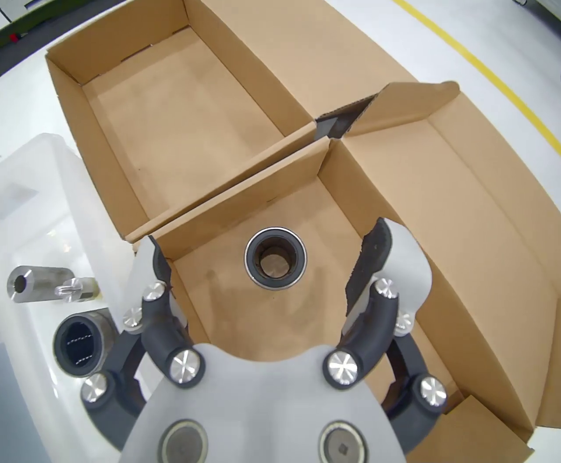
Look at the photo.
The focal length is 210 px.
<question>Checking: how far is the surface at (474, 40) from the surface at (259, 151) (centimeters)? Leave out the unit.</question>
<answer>195.2</answer>
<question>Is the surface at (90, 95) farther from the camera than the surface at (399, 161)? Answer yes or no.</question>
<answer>Yes</answer>
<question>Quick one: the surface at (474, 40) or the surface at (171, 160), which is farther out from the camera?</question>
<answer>surface at (474, 40)</answer>
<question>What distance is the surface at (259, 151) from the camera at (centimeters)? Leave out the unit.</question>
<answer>27.1</answer>
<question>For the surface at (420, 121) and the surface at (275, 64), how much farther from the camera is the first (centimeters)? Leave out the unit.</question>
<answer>5.6</answer>
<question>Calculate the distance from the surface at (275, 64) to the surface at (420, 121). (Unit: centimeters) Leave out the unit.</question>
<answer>21.6</answer>
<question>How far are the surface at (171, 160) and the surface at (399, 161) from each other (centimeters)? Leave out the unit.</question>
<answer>27.4</answer>
